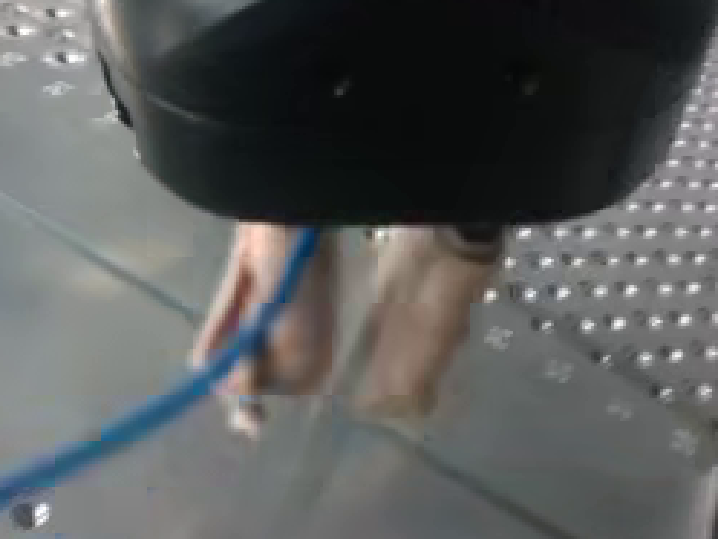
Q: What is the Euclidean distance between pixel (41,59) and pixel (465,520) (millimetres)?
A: Approximately 200 millimetres
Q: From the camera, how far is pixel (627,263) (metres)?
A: Approximately 0.312 metres
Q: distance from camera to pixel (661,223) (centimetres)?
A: Approximately 33.9 centimetres
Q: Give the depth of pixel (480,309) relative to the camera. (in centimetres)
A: Approximately 26.8 centimetres
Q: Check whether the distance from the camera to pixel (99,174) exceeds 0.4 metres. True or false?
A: False
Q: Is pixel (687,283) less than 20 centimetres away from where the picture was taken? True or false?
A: False
